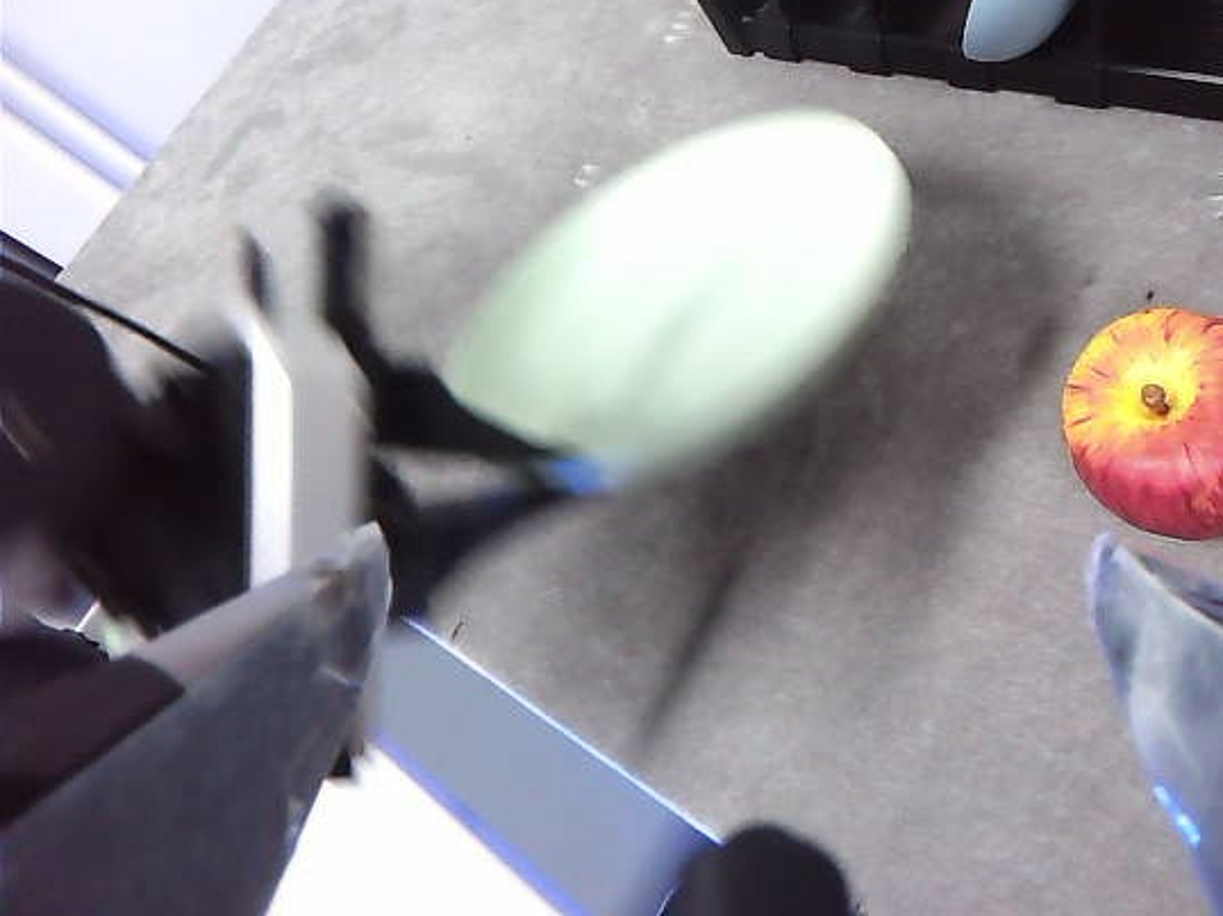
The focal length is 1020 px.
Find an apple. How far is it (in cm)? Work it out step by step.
Location: (1180, 423)
Endpoints: (1180, 307), (1180, 537)
Apparent size = 537 − 307 = 230 px
Real size ≈ 7.2 cm
Depth = focal length × real size ÷ apparent size = 1020 × 7.2 ÷ 230 = 31.9 cm
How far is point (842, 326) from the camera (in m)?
0.361
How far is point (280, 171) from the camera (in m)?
0.734
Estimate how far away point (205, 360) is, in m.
0.299
